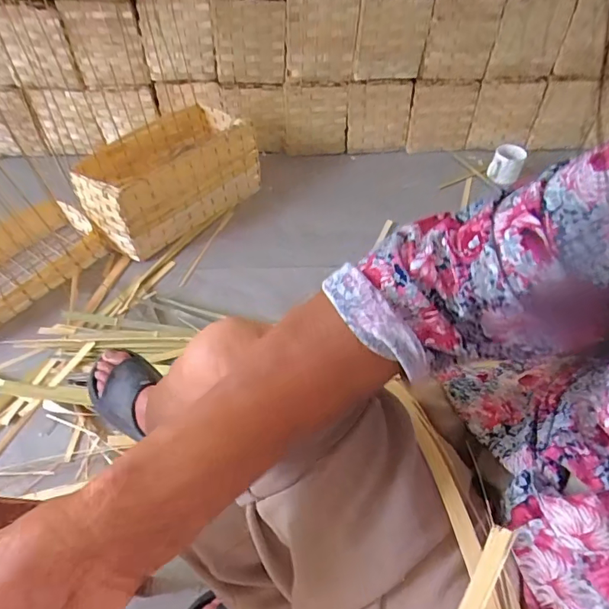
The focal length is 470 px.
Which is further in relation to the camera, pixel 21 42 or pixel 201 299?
pixel 21 42

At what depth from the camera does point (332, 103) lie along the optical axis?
4.301 feet

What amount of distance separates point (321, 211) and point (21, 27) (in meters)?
0.871

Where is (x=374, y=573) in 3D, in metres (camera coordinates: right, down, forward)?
(0.040, 0.152, 0.266)

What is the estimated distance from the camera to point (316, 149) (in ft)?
4.567

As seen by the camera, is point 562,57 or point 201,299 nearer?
point 201,299

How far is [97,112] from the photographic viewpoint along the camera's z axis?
1.360m

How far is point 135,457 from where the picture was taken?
229 mm

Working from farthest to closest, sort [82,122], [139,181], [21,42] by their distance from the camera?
[82,122], [21,42], [139,181]

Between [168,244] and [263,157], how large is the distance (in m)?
0.390

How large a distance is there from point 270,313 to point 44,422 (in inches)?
19.22

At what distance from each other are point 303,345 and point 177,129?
120.7 centimetres

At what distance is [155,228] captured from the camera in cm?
111.0

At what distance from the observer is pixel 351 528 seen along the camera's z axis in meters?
0.273

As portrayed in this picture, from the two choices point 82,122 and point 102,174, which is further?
point 82,122

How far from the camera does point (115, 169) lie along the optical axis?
1236 mm

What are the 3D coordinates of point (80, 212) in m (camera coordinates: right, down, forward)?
(-0.571, -0.234, 1.201)

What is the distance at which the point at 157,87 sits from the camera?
1329mm

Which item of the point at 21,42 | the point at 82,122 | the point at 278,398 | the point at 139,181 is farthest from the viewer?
the point at 82,122

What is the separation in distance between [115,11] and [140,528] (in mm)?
1383

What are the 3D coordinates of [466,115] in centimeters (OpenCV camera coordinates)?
(46.4, -54.2, 135.1)

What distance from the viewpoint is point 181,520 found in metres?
0.231

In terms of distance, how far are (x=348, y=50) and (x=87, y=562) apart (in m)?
1.273
